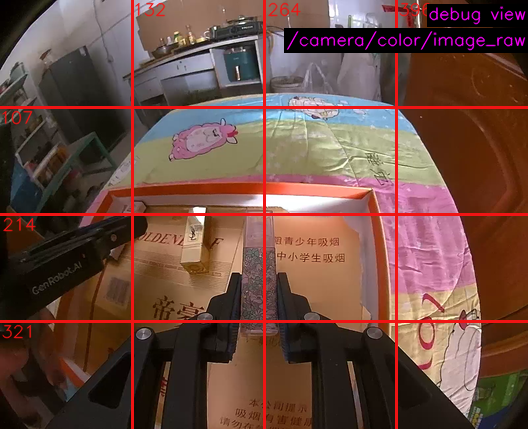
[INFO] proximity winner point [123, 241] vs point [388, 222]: Point [123, 241].
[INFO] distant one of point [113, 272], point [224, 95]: Point [224, 95].
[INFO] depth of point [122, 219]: 13.0 centimetres.
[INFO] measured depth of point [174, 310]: 14.4 centimetres.
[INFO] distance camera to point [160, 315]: 14.2 centimetres.
